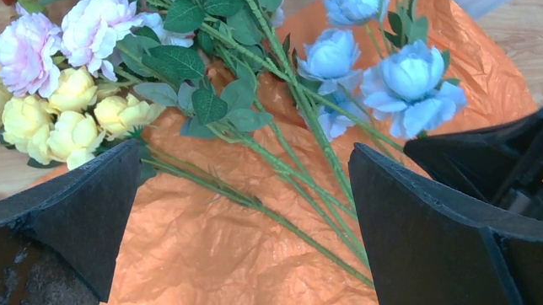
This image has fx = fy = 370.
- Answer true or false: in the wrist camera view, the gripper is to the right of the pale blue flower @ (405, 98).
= false
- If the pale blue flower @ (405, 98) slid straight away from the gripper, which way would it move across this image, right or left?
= right
